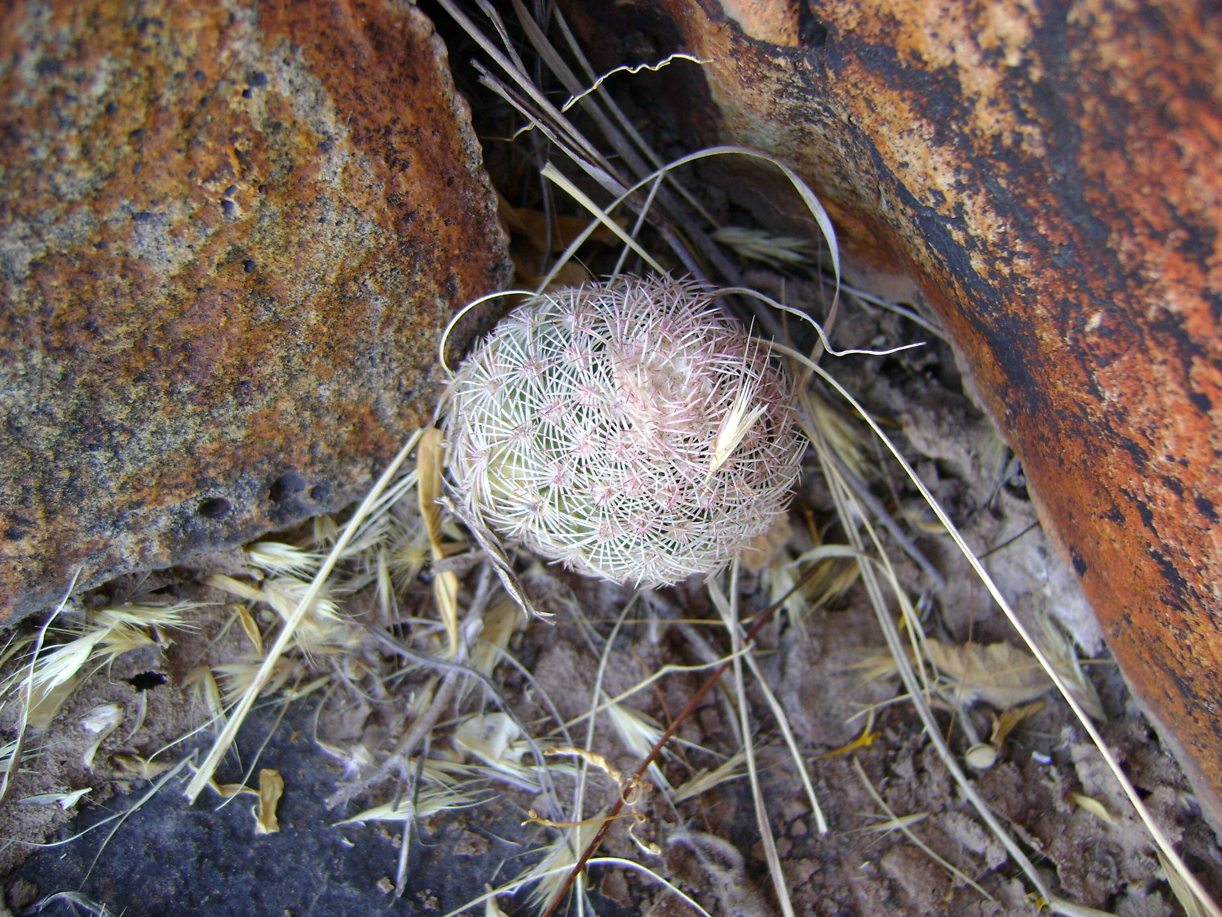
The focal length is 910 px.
Say which is more distant from the camera: the dried leaf at column 990, row 673 or the cactus crown.
Options: the dried leaf | the cactus crown
the dried leaf

Please determine how far apart the dried grass blade at column 291, row 624 and the cactus crown at column 625, row 432 are.
Options: 7 cm | 4 cm | 2 cm
7 cm

Estimate how far from the lens the dried grass blade at column 291, row 624 is.
Options: 14 cm | 122 cm | 60 cm | 29 cm
14 cm

In this image, which is closer: the spot at pixel column 1208, row 80 or the spot at pixel column 421, row 636?
Options: the spot at pixel column 1208, row 80 | the spot at pixel column 421, row 636
the spot at pixel column 1208, row 80

Estimate the distance from the camera to the spot at pixel column 1183, row 186.
Options: 5 cm | 9 cm
9 cm

Are the camera and the spot at pixel column 768, row 2 separated by more than 27 cm?
Options: No | Yes
No

